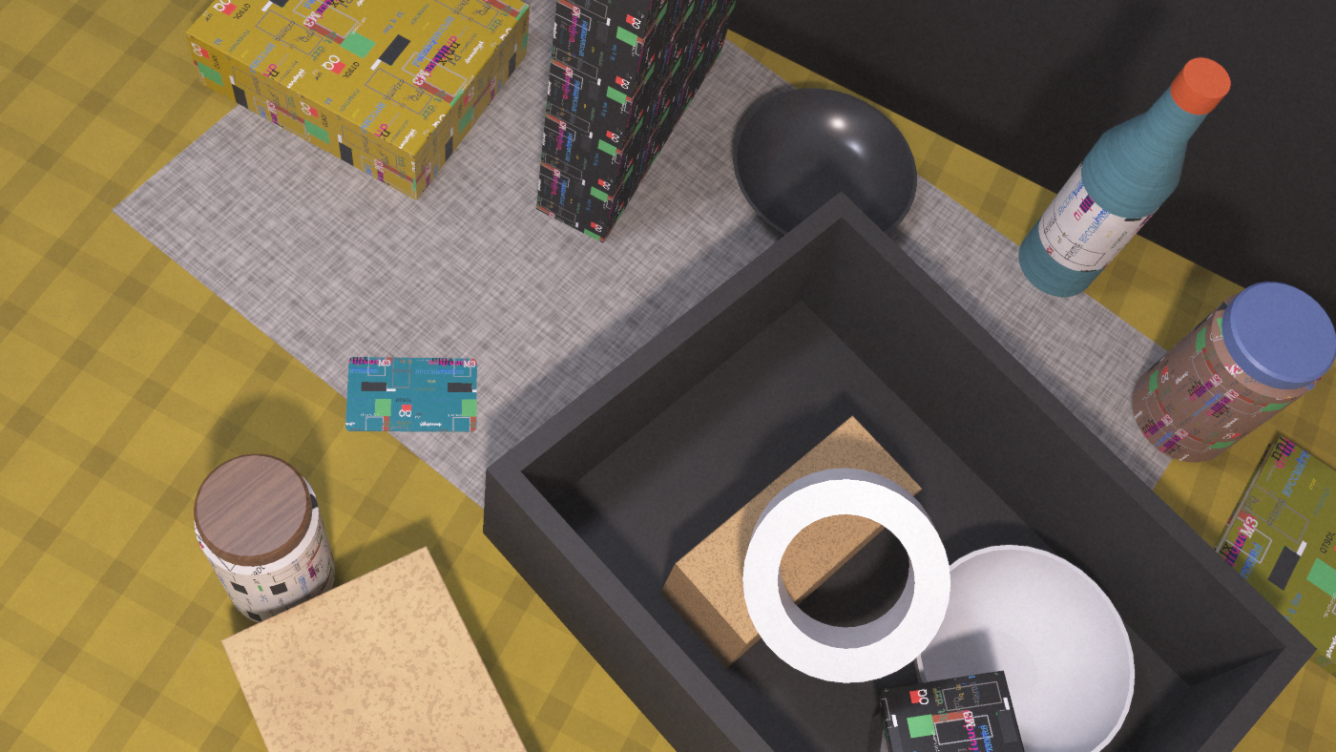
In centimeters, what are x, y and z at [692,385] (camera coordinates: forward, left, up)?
(94.0, -1.7, -0.6)

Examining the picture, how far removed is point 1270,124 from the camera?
1257 mm

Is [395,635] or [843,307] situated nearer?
[395,635]

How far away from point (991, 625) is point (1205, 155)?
0.647 m

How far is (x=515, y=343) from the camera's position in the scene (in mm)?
946

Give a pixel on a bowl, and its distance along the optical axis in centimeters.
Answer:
(823, 158), 104.1 centimeters

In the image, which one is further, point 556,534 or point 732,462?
point 732,462

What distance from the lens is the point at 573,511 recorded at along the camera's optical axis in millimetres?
898

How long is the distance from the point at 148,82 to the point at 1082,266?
0.690 metres

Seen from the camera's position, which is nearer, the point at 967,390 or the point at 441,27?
the point at 967,390

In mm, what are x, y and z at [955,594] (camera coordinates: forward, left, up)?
(889, -188, -142)

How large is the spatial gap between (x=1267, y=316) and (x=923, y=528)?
11.66 inches

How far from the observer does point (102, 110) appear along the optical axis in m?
0.977

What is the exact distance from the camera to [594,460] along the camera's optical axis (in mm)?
898

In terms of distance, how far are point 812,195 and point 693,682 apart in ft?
1.393

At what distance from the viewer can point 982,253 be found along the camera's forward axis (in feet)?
3.381

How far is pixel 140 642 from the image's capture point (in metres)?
0.830

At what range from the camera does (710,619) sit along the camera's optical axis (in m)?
0.833
